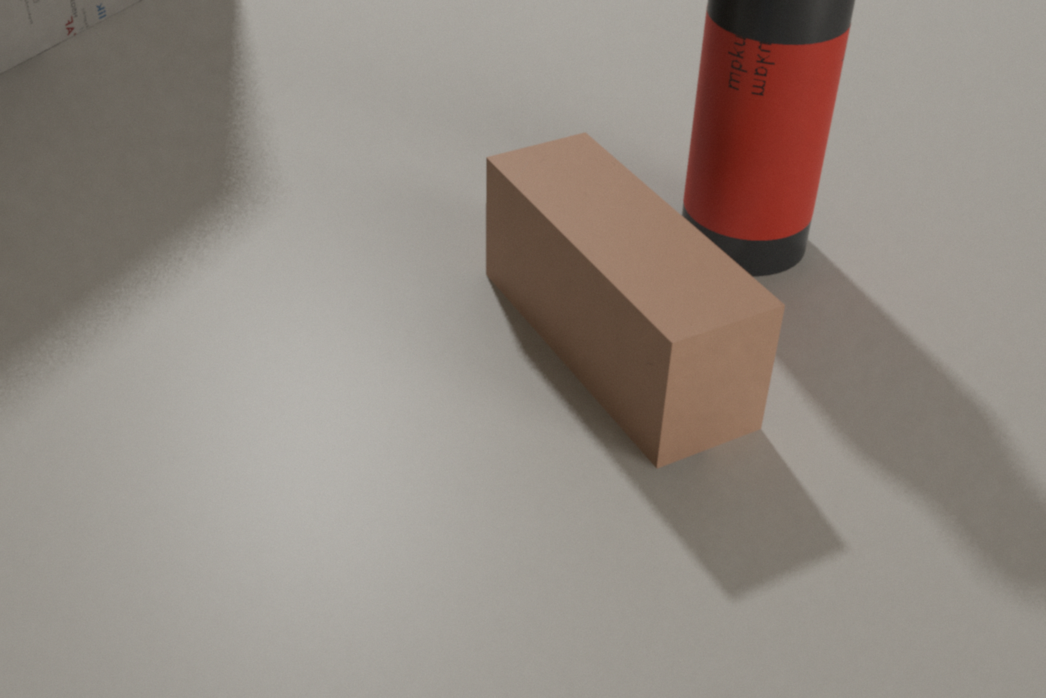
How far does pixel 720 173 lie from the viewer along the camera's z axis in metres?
0.41

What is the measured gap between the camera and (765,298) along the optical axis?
342 mm

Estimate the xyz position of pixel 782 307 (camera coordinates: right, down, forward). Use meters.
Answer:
(0.071, -0.011, 0.340)

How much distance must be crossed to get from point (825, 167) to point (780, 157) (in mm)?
96

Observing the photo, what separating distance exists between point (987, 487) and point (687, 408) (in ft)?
0.29

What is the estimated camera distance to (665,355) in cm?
33.1

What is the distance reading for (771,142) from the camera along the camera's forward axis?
15.59 inches

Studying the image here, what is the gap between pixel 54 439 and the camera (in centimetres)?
35.8

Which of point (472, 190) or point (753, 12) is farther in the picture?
point (472, 190)

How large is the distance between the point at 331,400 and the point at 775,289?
15.6 cm

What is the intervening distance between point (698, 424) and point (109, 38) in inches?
13.98

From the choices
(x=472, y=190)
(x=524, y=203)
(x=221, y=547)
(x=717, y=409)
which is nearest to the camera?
(x=221, y=547)

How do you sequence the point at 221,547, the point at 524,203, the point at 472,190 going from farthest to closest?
the point at 472,190 → the point at 524,203 → the point at 221,547

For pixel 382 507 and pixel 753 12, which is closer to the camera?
pixel 382 507

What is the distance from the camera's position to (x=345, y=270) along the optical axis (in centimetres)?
42.6

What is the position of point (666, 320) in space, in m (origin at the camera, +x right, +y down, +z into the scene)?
(0.038, -0.008, 0.333)

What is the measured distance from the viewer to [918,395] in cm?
38.2

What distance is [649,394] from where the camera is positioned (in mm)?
345

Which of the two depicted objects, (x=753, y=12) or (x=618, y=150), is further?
(x=618, y=150)

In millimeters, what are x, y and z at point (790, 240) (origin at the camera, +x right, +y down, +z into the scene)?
(91, -37, 424)

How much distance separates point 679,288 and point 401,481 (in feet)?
0.31

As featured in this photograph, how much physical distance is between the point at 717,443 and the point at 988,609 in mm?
86

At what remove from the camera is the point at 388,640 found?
0.30m
